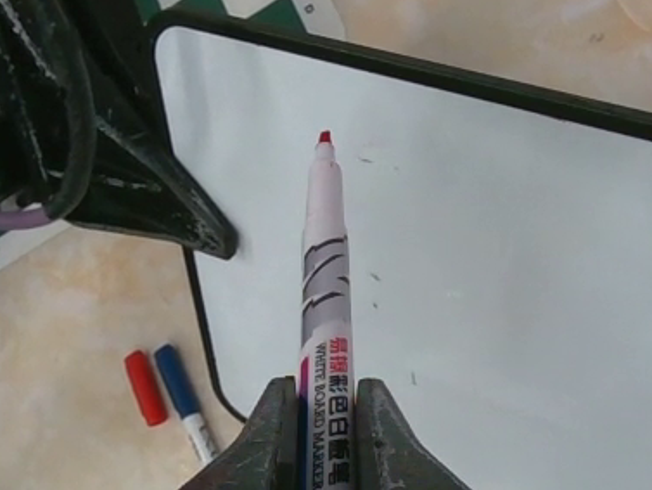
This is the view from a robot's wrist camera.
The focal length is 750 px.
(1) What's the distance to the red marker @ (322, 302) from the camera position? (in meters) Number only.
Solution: 0.142
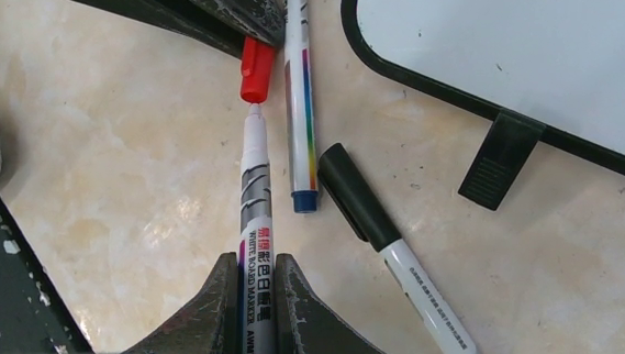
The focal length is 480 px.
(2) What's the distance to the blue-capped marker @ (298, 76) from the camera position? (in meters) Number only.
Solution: 0.188
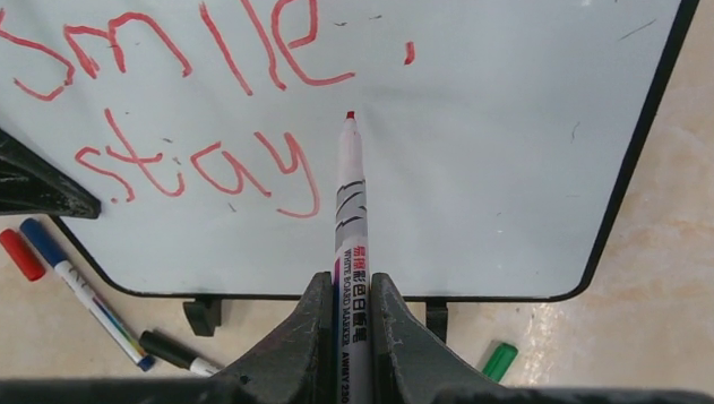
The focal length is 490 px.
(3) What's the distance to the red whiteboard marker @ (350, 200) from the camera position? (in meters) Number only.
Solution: 0.151
